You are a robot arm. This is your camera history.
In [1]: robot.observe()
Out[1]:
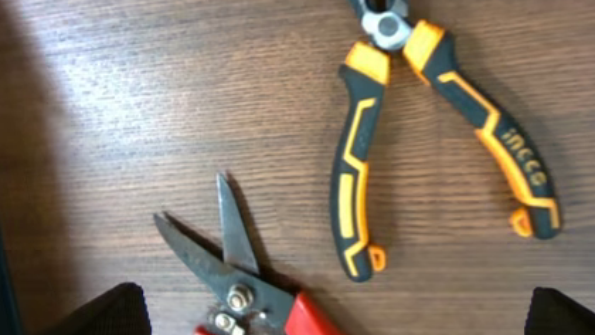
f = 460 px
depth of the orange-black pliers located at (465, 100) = 0.176 m
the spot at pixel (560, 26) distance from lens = 0.179 m
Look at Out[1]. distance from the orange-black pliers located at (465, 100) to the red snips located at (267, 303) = 0.130 m
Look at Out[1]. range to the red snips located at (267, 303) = 0.224 m
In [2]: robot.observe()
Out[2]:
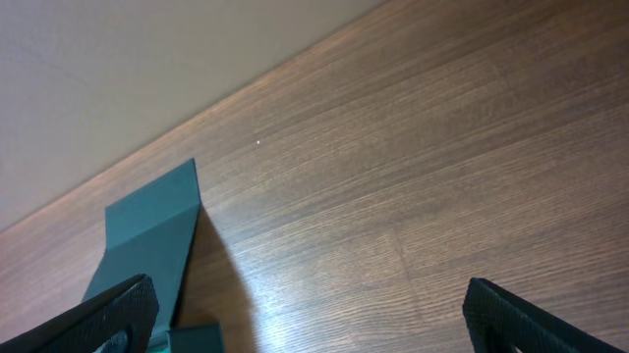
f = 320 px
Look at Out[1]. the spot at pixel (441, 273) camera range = 0.212 m
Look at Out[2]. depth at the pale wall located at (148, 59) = 0.414 m
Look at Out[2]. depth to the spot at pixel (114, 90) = 0.442 m
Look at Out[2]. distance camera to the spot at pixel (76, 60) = 0.388 m
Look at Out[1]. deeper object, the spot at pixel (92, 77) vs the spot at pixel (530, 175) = the spot at pixel (92, 77)
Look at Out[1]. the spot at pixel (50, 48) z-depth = 0.238 m
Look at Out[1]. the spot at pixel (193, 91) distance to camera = 0.224 m
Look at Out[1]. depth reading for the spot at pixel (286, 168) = 0.220 m
